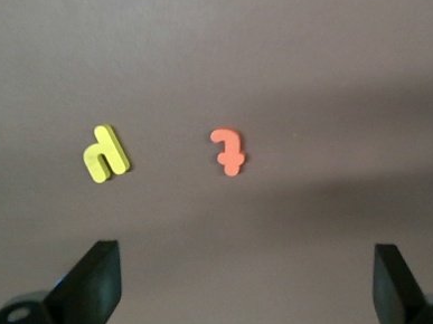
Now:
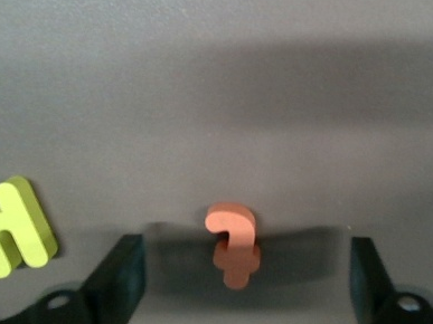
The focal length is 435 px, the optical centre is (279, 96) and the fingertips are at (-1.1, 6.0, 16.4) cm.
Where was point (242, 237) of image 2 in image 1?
[232, 143]
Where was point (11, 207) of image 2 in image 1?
[104, 140]
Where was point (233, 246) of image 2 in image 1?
[227, 149]
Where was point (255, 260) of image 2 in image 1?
[241, 157]
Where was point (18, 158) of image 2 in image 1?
[105, 114]
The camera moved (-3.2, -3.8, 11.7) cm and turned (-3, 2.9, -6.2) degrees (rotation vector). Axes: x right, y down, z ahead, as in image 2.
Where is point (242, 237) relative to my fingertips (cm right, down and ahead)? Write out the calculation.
Match in image 1: (232, 143)
Lens distortion: small
Corrected for the turn = (232, 143) rotated by (3, -2.9, 6.2) degrees = (206, 114)
Parallax in y = 114 - 237 = -123 px
Pixels from centre = 114 - 96 = 18 px
Depth = (focal length * move down - pixels from centre * move ahead) / parallax = (435 * (-3.8) - 18 * 11.7) / (-123) = (-1653 - 210.6) / (-123) = -1863.6 / (-123) = 15.2 cm
Right of the camera = (x - centre x) * depth / focal length = (242 - 279) * 15.2 / 435 = -1.3 cm
Down from the camera = (y - centre y) * depth / focal length = (237 - 96) * 15.2 / 435 = 4.9 cm
Offset = (right, down, depth) - fingertips = (-1.3, 4.9, 15.2) - (-1.1, 6.0, 16.4) = (-0.2, -1.1, -1.2) cm
If I closed now, would that point be between the fingertips? maybe
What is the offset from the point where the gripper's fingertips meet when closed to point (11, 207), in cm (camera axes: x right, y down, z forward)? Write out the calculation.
Match in image 1: (104, 140)
Lens distortion: small
Corrected for the turn = (104, 140) rotated by (3, -2.9, 6.2) degrees = (76, 97)
Parallax in y = 97 - 207 = -110 px
Pixels from centre = 97 - 96 = 1 px
Depth = (focal length * move down - pixels from centre * move ahead) / parallax = (435 * (-3.8) - 1 * 11.7) / (-110) = (-1653 - 11.7) / (-110) = -1664.7 / (-110) = 15.1 cm
Right of the camera = (x - centre x) * depth / focal length = (11 - 279) * 15.1 / 435 = -9.3 cm
Down from the camera = (y - centre y) * depth / focal length = (207 - 96) * 15.1 / 435 = 3.9 cm
Offset = (right, down, depth) - fingertips = (-9.3, 3.9, 15.1) - (-1.1, 6.0, 16.4) = (-8.2, -2.1, -1.3) cm
If I closed now, would that point be between the fingertips? no
